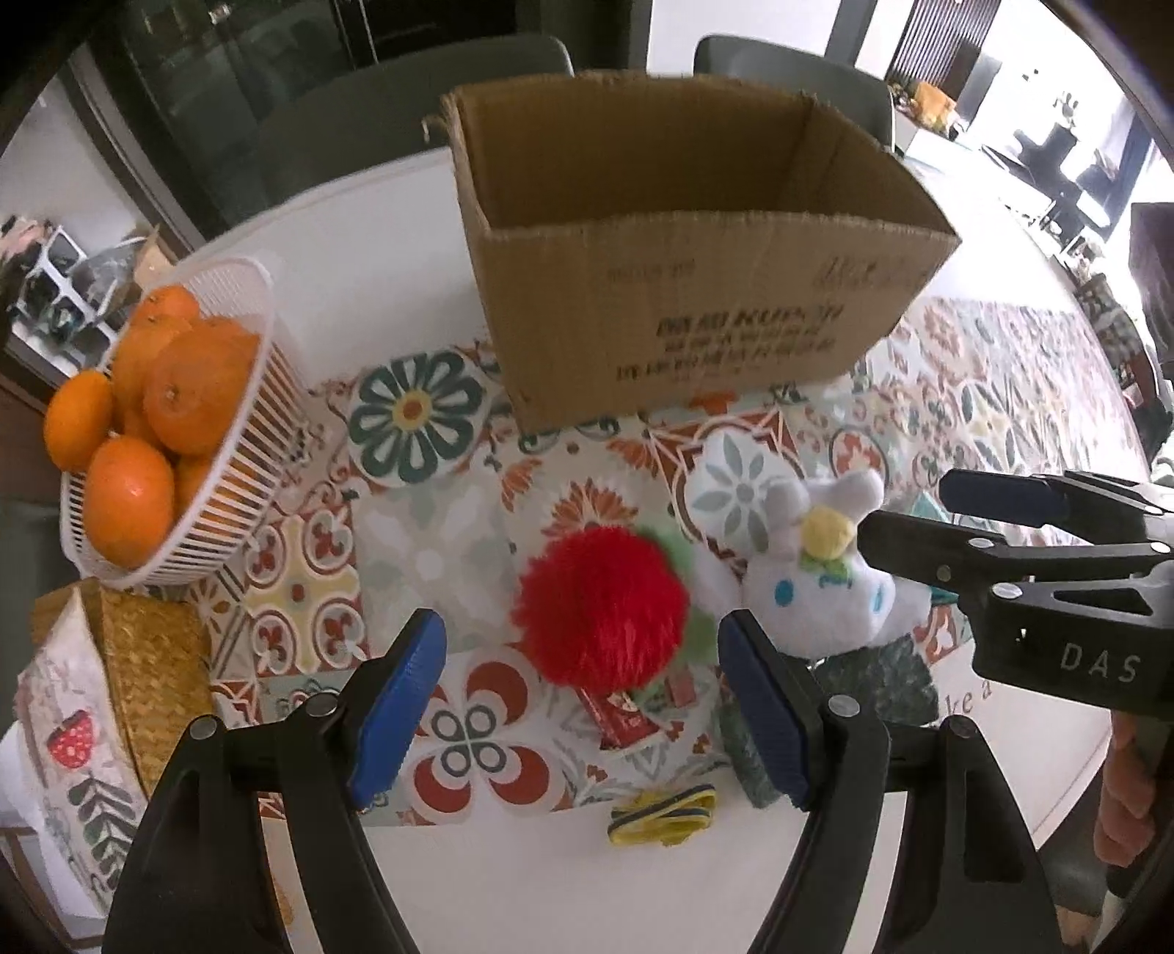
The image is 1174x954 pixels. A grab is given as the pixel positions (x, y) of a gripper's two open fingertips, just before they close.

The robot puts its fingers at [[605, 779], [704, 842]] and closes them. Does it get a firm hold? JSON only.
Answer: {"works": true}

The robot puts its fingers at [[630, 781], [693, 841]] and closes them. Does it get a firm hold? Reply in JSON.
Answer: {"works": true}

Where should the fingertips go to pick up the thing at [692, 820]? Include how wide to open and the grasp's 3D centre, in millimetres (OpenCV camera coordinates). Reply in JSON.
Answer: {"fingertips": [[646, 776], [679, 856]], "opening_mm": 59, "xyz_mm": [44, 173, 197]}

